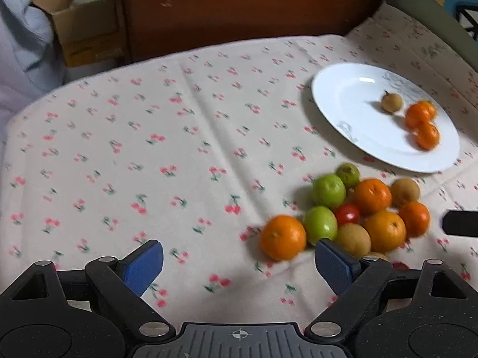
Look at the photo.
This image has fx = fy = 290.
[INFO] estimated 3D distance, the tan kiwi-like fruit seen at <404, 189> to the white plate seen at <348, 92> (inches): 6.5
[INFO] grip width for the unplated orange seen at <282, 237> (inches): 1.3
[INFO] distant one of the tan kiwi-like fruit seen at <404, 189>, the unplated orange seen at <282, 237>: tan kiwi-like fruit
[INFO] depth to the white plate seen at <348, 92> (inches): 13.7
